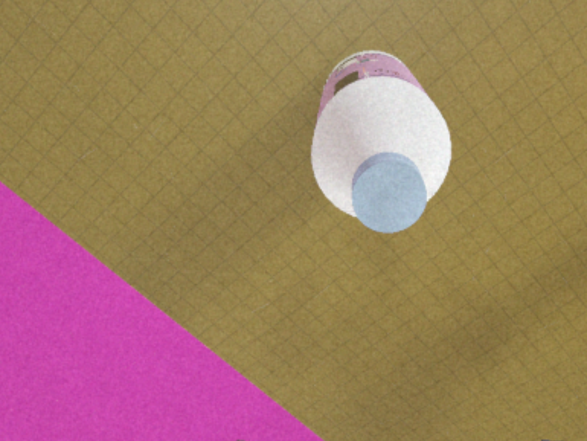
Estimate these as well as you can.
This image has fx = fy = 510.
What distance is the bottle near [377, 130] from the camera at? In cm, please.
22.3 centimetres.
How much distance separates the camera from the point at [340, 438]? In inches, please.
20.0 inches.
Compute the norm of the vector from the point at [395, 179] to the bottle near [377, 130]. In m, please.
0.033 metres.
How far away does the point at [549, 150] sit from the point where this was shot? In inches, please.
14.6 inches.
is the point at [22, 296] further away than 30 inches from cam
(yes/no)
Yes.
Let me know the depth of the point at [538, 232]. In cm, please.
39.6 centimetres.
